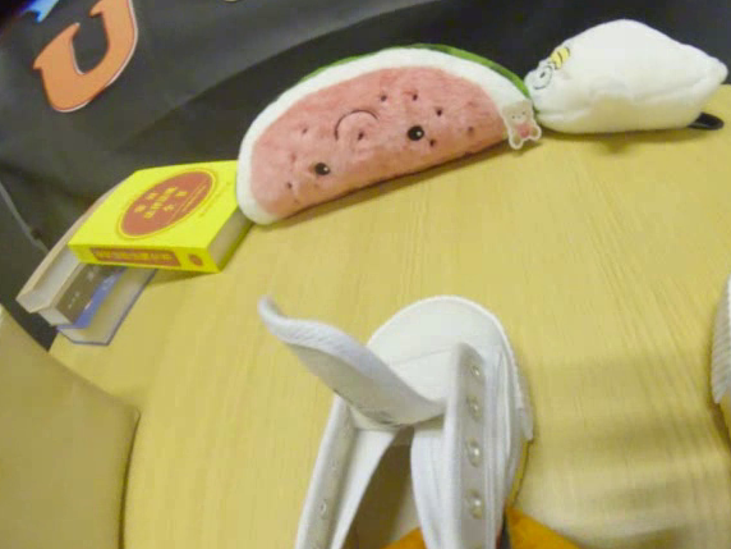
Q: depth of the watermelon-slice plush at pixel (372, 127)
A: Maybe 34.8cm.
Q: the camera and the white plush at pixel (623, 76) more than 39cm apart? Return a boolean.
A: false
Q: How far does the yellow box at pixel (169, 216) lie from the point of view of this shot?
A: Roughly 45.9cm.
Q: What's the camera depth reading for the point at (162, 225)?
A: Looks like 44.8cm.
Q: Figure out whether the point at (459, 122) or the point at (516, 526) is nearer the camera.
A: The point at (516, 526) is closer to the camera.
Q: Give the depth of the point at (514, 46) relative to the camera.
A: Depth: 51.3cm.
